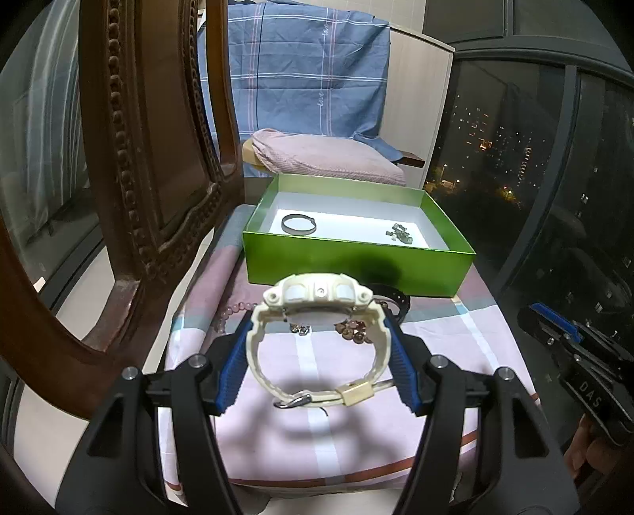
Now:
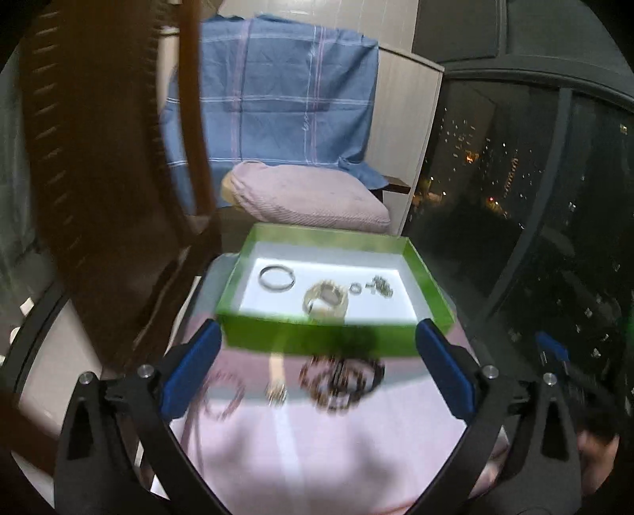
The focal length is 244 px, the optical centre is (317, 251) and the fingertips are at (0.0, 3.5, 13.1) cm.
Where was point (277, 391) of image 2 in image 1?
[300, 328]
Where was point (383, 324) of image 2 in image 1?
[408, 248]
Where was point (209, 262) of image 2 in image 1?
[231, 209]
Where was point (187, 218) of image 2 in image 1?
[215, 159]
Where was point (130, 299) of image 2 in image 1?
[162, 208]
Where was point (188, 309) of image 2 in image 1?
[207, 253]
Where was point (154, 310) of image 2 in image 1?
[182, 225]
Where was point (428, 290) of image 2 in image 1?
[449, 237]
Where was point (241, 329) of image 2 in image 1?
[265, 256]
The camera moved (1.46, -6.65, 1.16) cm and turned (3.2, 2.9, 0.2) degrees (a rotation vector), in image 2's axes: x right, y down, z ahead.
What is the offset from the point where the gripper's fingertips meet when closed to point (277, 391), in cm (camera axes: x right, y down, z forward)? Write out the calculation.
Same point in image 1: (300, 328)
Lens distortion: too large to triangulate
Depth ≈ 23.4 cm
Right of the camera ≈ -4.4 cm
Down from the camera ≈ 15.5 cm
Offset = (right, down, depth) − fingertips = (-4.4, 15.5, 23.4) − (0.0, 3.5, 13.1) = (-4.4, 12.0, 10.3) cm
Would closing now pinch that exact spot? no
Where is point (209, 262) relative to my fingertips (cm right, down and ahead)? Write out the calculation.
Same point in image 1: (231, 209)
Lens distortion: too large to triangulate
Depth ≈ 34.3 cm
Right of the camera ≈ -16.4 cm
Down from the camera ≈ 1.7 cm
Offset = (right, down, depth) − fingertips = (-16.4, 1.7, 34.3) − (0.0, 3.5, 13.1) = (-16.4, -1.8, 21.2) cm
Would closing now pinch that exact spot? no
